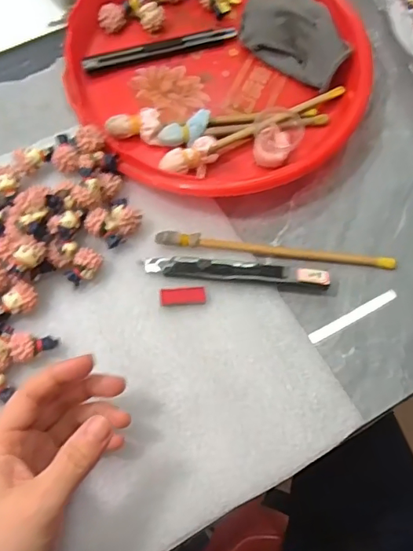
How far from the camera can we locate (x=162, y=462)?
321 mm

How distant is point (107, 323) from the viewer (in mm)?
360

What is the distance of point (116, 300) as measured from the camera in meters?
0.368

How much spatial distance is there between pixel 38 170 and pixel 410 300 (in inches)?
11.91

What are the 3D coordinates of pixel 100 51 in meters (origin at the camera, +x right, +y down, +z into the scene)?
(-0.094, -0.197, 0.462)

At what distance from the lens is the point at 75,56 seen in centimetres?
43.9

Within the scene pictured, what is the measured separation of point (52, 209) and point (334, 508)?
15.13 inches

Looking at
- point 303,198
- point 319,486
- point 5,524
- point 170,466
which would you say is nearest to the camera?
point 5,524

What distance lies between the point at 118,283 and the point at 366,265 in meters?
0.190

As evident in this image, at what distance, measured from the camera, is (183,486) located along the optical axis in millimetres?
316

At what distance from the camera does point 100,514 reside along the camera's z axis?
1.004ft

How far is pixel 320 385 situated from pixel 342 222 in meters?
0.136

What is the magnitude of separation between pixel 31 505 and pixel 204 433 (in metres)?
0.123

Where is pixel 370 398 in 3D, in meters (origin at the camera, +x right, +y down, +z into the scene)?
(0.116, 0.088, 0.346)

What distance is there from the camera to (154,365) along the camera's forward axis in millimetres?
348

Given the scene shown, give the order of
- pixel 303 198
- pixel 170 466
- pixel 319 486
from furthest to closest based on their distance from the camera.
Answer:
pixel 319 486, pixel 303 198, pixel 170 466

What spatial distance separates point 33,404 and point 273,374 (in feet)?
0.528

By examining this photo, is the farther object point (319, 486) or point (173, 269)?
point (319, 486)

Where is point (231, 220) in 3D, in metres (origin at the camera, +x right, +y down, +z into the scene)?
(0.020, -0.042, 0.397)

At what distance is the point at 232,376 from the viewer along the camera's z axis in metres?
0.345

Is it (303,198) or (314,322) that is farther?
(303,198)

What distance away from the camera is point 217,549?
0.584m

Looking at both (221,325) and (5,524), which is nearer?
(5,524)
